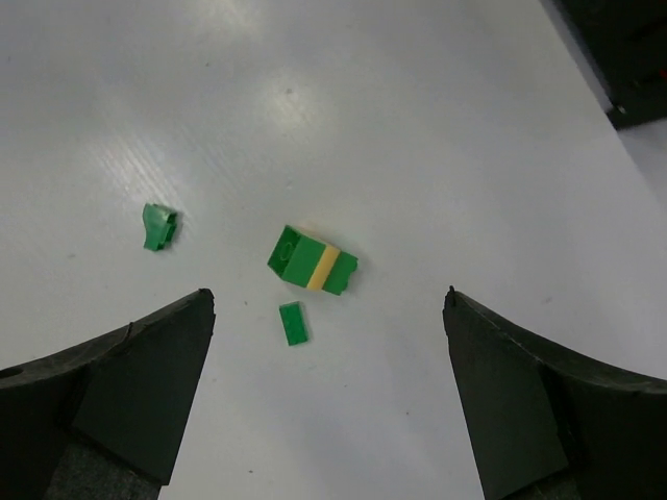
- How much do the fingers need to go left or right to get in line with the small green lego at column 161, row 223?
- Left 131 millimeters.
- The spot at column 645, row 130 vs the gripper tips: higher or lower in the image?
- Higher.
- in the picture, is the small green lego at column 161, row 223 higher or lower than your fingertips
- Higher.
